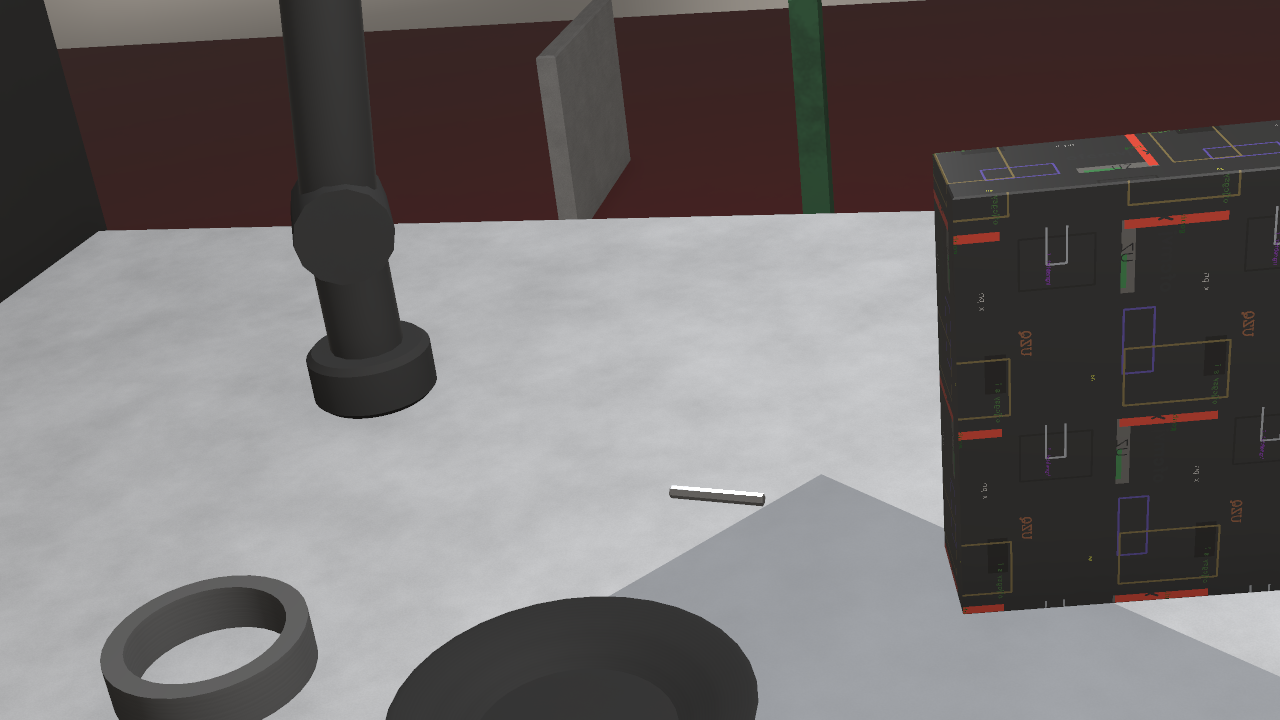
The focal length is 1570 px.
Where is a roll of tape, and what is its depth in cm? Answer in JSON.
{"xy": [201, 617], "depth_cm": 77.8}
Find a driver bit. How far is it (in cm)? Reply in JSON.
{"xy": [717, 495], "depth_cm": 83.8}
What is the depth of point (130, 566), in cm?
84.8
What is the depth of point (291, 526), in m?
0.868
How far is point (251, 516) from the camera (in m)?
0.882
